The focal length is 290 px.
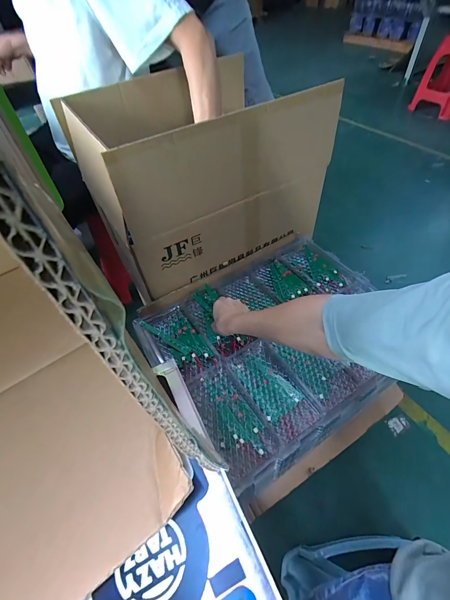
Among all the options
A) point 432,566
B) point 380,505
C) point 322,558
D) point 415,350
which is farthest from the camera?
point 380,505

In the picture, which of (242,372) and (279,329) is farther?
(242,372)

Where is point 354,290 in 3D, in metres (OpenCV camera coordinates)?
(0.330, -0.024, 0.753)

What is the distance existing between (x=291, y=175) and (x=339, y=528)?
94.0 centimetres

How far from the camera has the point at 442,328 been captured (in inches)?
9.37

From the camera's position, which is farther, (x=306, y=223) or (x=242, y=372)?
(x=306, y=223)

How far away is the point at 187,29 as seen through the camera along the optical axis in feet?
2.048

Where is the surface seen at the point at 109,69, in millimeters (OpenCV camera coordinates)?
(-283, -566, 722)

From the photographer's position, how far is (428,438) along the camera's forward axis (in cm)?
88.2

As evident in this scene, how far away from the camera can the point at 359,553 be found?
0.620 meters

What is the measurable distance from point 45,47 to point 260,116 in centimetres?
59.9

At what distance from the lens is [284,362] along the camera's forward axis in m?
0.635

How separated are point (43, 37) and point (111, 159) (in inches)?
21.84

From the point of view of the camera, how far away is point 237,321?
526mm

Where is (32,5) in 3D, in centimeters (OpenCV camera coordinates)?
(-44.5, -68.2, 68.1)

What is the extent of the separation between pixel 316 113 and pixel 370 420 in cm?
69.5

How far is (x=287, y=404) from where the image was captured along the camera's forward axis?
585 millimetres

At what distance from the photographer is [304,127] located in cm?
64.5

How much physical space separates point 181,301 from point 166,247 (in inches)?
5.93

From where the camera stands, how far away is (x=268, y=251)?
0.818 meters

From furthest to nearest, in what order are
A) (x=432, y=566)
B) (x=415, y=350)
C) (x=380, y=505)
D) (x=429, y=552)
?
(x=380, y=505)
(x=429, y=552)
(x=432, y=566)
(x=415, y=350)

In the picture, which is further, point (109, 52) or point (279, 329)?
point (109, 52)

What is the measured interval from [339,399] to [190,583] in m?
0.482
